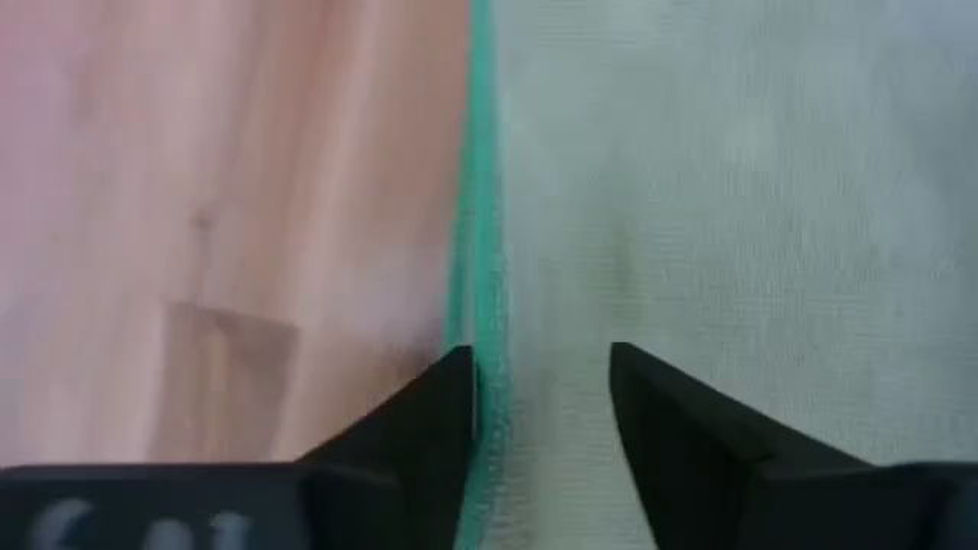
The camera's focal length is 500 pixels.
Question: Gripper vs the green hem at (477, 229) in the camera picture: move up or move down to point straight at it?
A: up B: down
Answer: A: up

Question: Would the hand remain short of the green hem at (477, 229) following a 0.9 inches forward move along its axis?
A: Yes B: No
Answer: A: Yes

Question: The green hem at (477, 229) is to the right of the end effector, true?
A: Yes B: No
Answer: B: No

